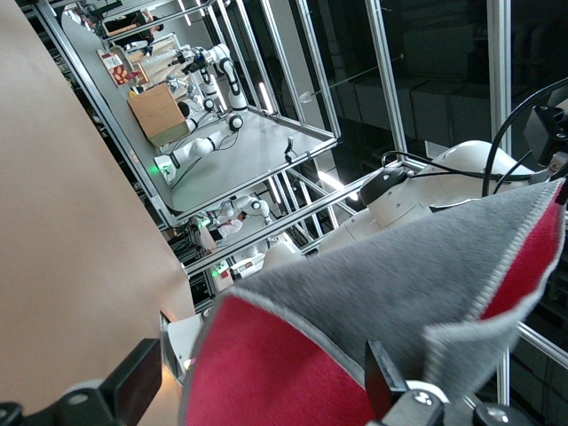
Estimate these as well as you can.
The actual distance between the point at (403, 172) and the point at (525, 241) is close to 51.7 centimetres.
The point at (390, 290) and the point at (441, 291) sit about 2.8 centimetres from each other.
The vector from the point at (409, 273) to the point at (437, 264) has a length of 1.8 centimetres.
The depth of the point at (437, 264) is 19.3 centimetres.
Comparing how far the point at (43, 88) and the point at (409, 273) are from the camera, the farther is the point at (43, 88).
